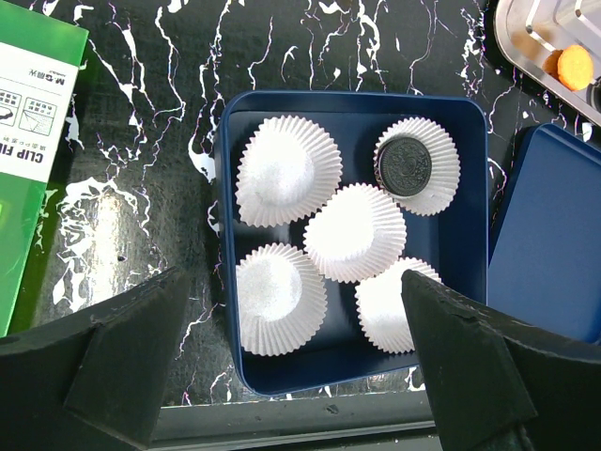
Relative to the gripper, the metal tray at (532, 28) is on the right.
To avoid the blue box at (449, 240), the gripper should sidestep left.
In this shot, the vertical image direction of the black cookie at (404, 159) with respect to the orange cookie at (575, 65) is down.
Carrying the black cookie at (404, 159) to the orange cookie at (575, 65) means a horizontal move to the right in the frame.
Horizontal centring requires the blue lid at (546, 249) to move toward the left.
Sliding the blue lid at (546, 249) over to the metal tray at (532, 28) would move it in the image in this vertical direction: up.
Sliding the blue box at (449, 240) over to the orange cookie at (575, 65) would move it in the image in this vertical direction: up.
